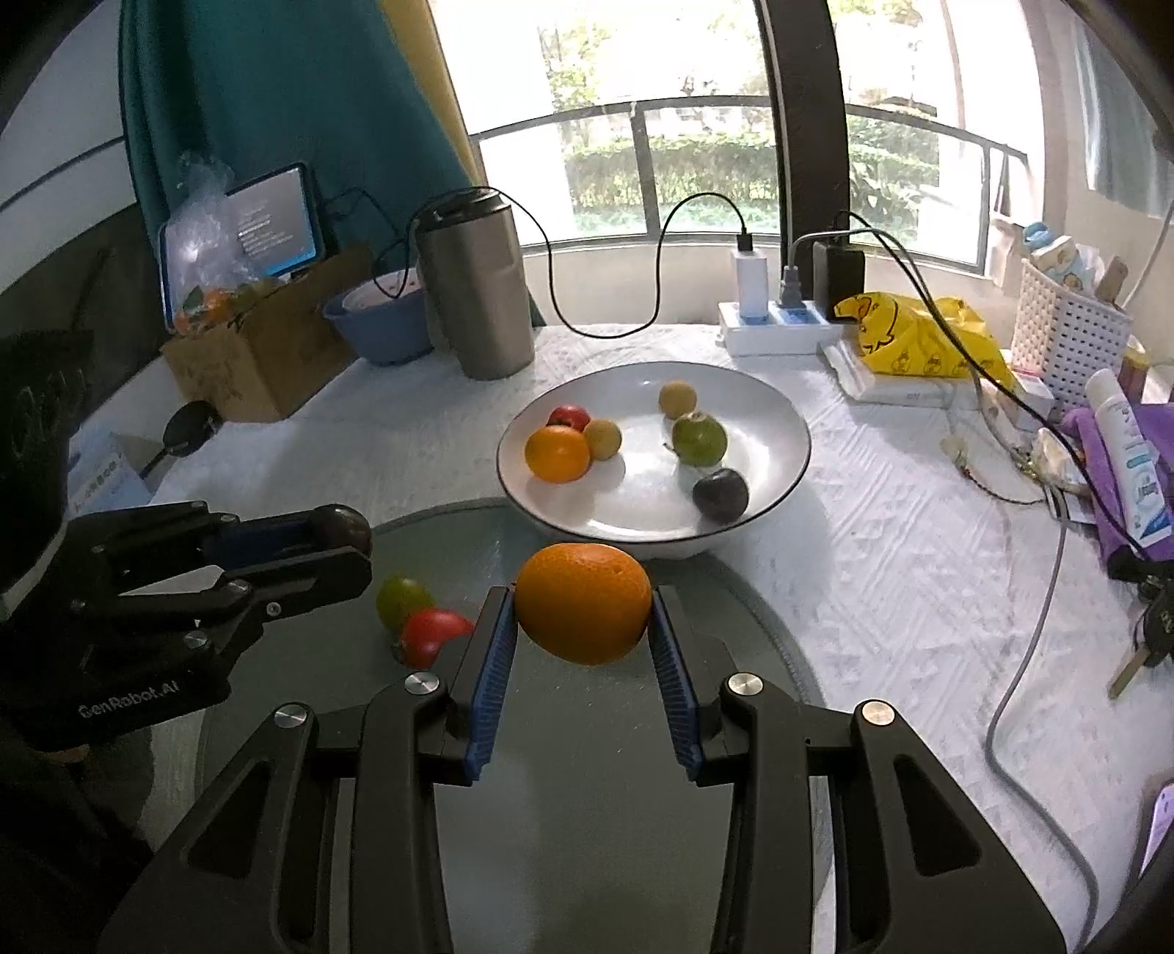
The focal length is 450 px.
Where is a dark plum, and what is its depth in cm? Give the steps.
Position in the image: (721, 494)
Endpoints: (710, 475), (736, 522)
Size in pixels = sqrt((736 - 710)**2 + (522 - 475)**2) = 54 px
Physical size ~ 2.6 cm
Depth = focal length * physical size / size in pixels = 450 * 2.6 / 54 = 21.7 cm
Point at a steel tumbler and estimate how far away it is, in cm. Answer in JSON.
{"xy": [478, 294], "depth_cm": 34.9}
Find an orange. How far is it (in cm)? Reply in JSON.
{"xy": [584, 611], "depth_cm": 10.4}
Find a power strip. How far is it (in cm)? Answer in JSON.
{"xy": [778, 323], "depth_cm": 34.4}
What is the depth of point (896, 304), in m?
0.255
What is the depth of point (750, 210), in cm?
153.3
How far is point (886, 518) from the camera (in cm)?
20.5
